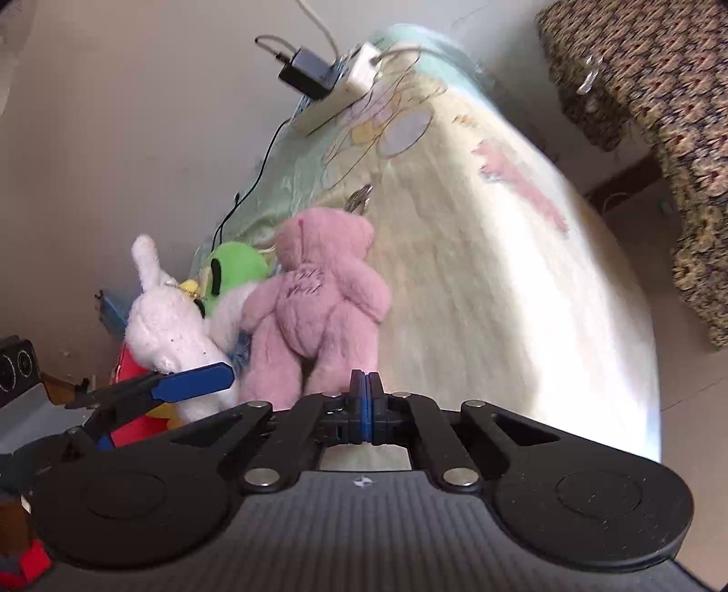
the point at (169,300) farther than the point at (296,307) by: 4.6 centimeters
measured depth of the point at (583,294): 21.4 centimeters
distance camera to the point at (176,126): 54.9 centimeters
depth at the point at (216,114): 54.6 centimeters
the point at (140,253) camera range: 24.4 centimeters
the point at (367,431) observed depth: 9.4 centimeters
